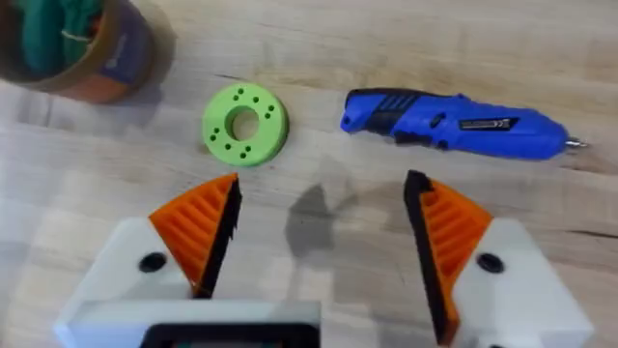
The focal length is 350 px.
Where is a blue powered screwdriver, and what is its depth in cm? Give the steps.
Pixel: (454, 127)
Edge pixels: (344, 108), (570, 137)
Apparent span = sqrt((570 - 344)^2 + (137 - 108)^2) = 228 px
True span ≈ 19.7 cm
Distance = focal length * true span / apparent span = 350 * 19.7 / 228 = 30.2 cm
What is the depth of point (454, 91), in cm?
36.3
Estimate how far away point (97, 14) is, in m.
0.312
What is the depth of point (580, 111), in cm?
34.6
